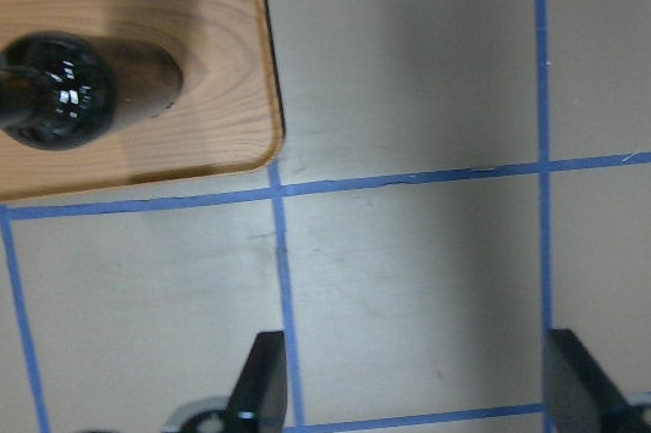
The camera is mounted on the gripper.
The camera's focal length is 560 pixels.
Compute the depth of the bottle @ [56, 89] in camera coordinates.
Approximately 0.310m.

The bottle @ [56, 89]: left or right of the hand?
It's left for the bottle @ [56, 89].

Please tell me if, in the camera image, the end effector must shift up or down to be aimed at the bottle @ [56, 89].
Head up to aim at the bottle @ [56, 89].

